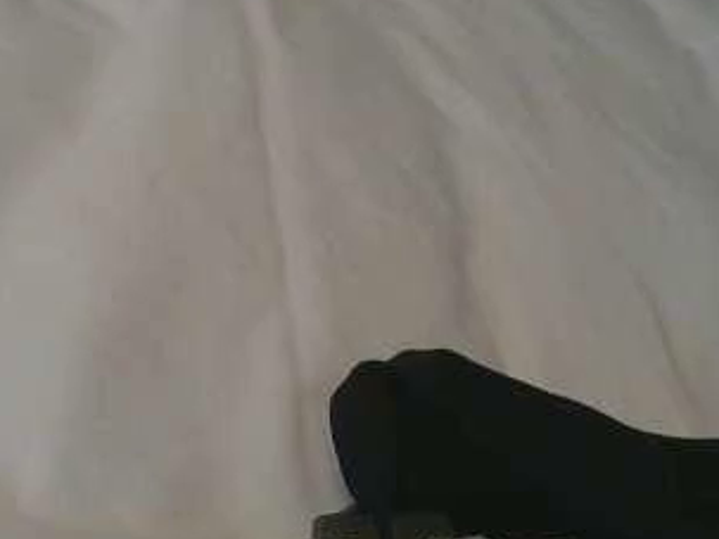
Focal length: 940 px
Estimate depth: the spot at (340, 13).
46.0 centimetres
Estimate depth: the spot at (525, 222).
40.9 centimetres
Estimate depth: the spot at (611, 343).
37.9 centimetres
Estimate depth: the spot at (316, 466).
25.3 centimetres
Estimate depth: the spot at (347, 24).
45.2 centimetres
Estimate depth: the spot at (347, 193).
34.8 centimetres
